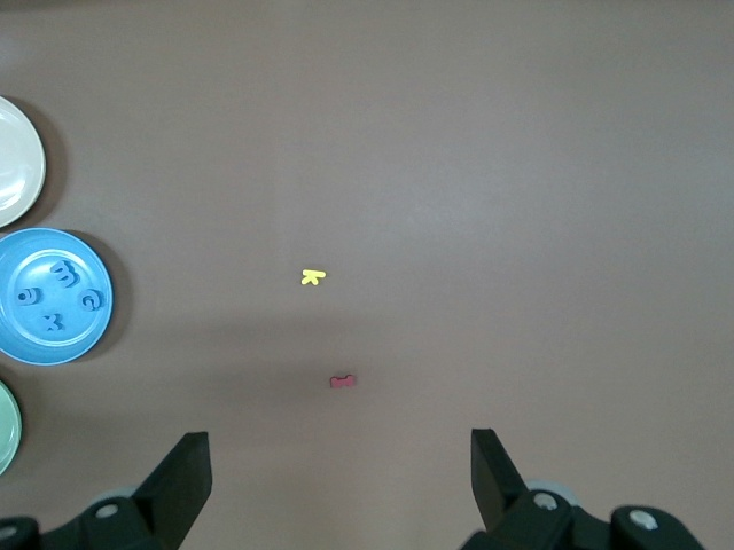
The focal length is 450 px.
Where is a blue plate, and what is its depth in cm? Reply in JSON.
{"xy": [54, 280], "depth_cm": 64.9}
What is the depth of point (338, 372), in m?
0.67
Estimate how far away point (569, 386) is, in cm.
67.1
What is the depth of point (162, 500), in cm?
11.5
